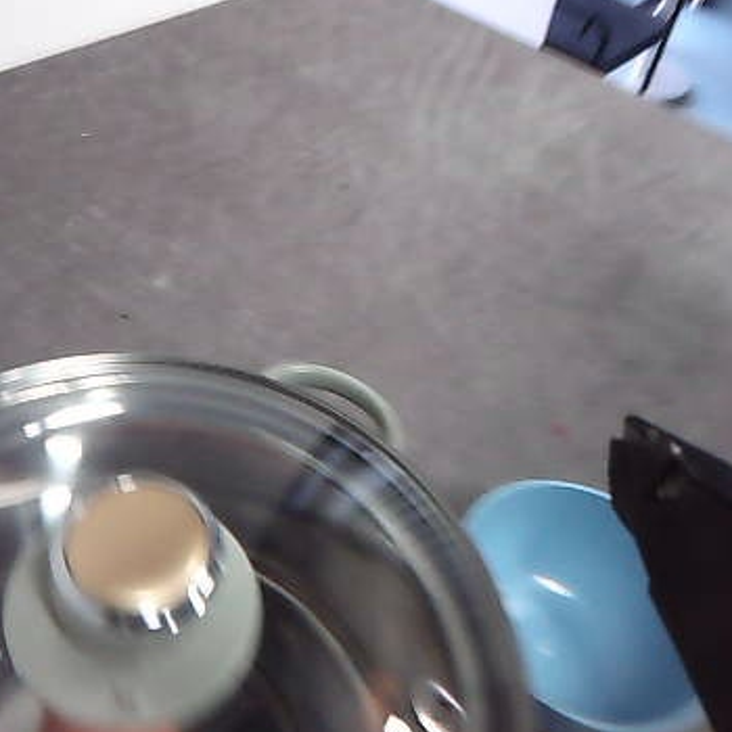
To grab the plate at pixel (580, 605), do I steer left or right? Tell me briefly.
I'd say right.

Tell the distance of the fingers tips to the lid at pixel (304, 490). Round it. Tell me briefly.
25 cm in a straight line.

How far in the gripper's pointing direction does the plate at pixel (580, 605) lie beyond the fingertips? Round it. Tell me briefly.
Roughly 26 cm.

